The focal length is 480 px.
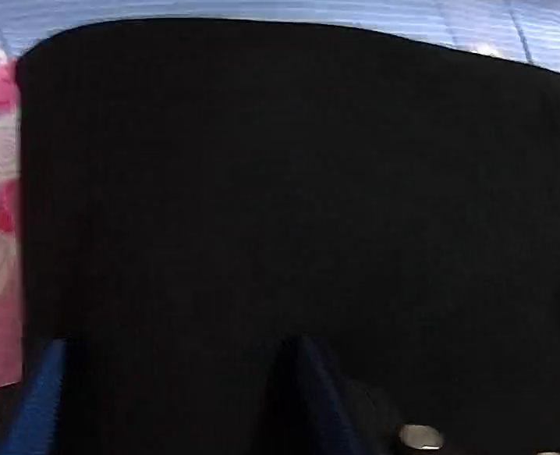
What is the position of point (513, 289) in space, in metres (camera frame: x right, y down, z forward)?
(0.089, 0.022, 0.166)

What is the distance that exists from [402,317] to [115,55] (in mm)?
138

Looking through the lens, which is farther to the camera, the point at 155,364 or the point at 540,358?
the point at 540,358

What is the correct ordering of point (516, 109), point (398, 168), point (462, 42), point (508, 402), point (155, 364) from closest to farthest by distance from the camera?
1. point (155, 364)
2. point (508, 402)
3. point (398, 168)
4. point (516, 109)
5. point (462, 42)

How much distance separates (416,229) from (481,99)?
8.6 cm

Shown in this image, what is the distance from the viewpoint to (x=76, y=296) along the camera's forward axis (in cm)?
12.9

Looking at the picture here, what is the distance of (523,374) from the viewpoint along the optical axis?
0.151 meters

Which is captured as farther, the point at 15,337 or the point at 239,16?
the point at 239,16

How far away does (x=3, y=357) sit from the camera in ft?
0.437

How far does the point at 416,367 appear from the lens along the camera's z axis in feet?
0.477

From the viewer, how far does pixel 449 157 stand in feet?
0.617

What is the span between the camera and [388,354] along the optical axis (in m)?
0.145

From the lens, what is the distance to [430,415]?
139 mm

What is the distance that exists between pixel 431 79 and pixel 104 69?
0.140 metres

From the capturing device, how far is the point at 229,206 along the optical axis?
0.149 metres

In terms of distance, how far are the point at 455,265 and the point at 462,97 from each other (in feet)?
0.277

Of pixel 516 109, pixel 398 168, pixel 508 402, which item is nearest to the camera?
pixel 508 402

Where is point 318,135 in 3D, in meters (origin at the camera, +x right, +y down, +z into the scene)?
(0.014, -0.033, 0.172)

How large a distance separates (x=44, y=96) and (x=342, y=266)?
122 millimetres

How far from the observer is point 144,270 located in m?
0.134

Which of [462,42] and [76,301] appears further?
[462,42]

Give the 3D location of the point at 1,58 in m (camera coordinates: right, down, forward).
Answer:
(-0.133, -0.085, 0.197)

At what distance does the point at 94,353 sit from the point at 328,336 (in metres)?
0.068
